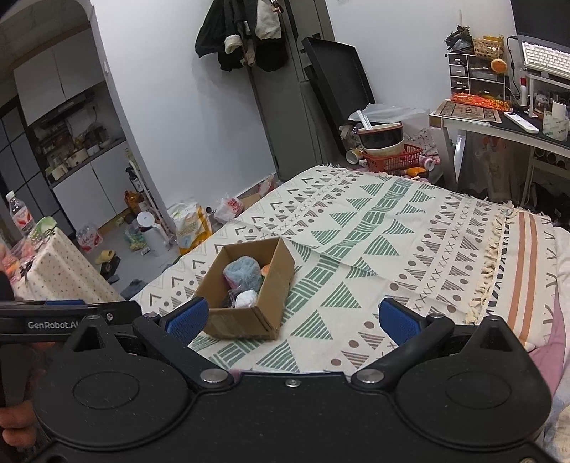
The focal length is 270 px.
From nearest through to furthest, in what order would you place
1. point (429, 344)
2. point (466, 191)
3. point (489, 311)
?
point (429, 344) < point (489, 311) < point (466, 191)

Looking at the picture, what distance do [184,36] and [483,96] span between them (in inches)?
63.46

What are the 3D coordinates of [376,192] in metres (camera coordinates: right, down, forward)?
(0.251, -0.126, 0.766)

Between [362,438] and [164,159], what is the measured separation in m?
1.679

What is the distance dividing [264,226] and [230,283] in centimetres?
27.2

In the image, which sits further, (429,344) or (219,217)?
(219,217)

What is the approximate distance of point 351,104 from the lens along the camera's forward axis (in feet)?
3.303

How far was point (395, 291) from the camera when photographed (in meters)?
0.469

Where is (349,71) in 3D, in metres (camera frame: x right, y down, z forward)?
(0.258, -0.742, 1.029)

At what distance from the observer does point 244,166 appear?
1.858 metres

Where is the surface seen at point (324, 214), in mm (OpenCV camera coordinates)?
(91, -56, 750)

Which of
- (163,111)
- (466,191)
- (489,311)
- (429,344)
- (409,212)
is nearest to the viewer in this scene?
(429,344)

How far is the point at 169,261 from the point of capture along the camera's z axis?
157.0 cm

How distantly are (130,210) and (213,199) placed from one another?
1181 millimetres

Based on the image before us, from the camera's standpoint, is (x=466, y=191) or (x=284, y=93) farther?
(x=284, y=93)

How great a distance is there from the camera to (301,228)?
0.733 meters

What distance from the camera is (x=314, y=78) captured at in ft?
3.067

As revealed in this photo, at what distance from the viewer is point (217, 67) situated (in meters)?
1.447

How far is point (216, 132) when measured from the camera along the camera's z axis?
1.624 metres

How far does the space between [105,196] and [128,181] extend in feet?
0.922

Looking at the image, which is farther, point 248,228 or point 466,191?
point 466,191

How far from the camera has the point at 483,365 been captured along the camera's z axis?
50 millimetres

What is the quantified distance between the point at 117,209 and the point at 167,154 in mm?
1351
